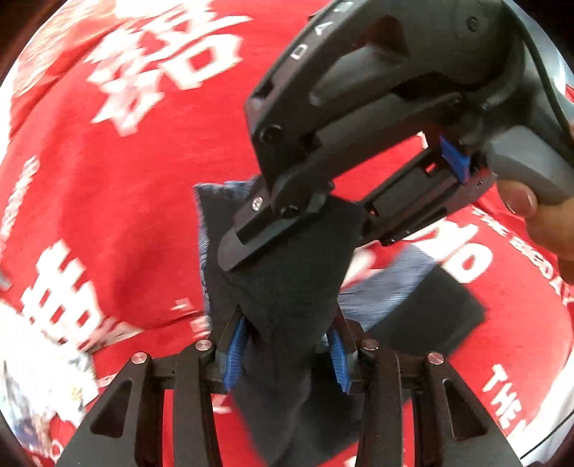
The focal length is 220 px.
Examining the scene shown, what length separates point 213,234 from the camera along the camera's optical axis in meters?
0.125

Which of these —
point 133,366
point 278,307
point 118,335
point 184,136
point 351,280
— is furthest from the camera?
point 118,335

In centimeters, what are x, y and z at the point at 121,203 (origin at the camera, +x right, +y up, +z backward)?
(-23.7, 5.7, -24.3)

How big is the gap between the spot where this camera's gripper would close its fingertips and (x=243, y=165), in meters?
0.198

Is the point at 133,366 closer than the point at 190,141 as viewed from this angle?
Yes

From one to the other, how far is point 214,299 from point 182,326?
319 millimetres

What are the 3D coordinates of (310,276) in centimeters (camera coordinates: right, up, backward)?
(0.8, -1.2, -8.0)

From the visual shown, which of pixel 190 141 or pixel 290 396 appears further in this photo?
pixel 190 141

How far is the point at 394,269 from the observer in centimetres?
27.8

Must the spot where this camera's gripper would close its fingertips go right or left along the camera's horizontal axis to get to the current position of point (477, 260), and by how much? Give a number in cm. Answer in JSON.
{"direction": "right", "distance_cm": 29.5}

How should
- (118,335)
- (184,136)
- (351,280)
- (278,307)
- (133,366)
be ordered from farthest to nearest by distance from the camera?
(118,335) → (351,280) → (184,136) → (278,307) → (133,366)

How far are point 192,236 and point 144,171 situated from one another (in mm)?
116

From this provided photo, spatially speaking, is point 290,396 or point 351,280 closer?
point 290,396

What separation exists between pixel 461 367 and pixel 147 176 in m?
0.469

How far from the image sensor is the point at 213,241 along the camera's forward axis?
12.3 centimetres

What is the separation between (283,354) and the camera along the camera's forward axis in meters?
0.092

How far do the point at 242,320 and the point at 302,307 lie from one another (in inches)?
1.13

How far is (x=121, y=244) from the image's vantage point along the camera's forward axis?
261mm

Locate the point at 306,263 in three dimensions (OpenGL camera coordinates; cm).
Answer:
(0.6, -0.7, -7.9)

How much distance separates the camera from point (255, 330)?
0.096 metres

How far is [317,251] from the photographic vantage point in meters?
0.077

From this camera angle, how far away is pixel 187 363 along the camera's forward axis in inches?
2.40

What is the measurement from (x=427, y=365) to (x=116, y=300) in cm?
46.3

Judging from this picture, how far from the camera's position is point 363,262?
32.6 centimetres

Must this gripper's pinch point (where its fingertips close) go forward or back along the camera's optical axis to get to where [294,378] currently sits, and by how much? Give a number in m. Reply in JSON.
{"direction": "back", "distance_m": 0.033}

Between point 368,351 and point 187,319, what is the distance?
0.379 metres

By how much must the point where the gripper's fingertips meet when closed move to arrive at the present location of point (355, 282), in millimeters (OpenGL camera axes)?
(94, -19, -169)
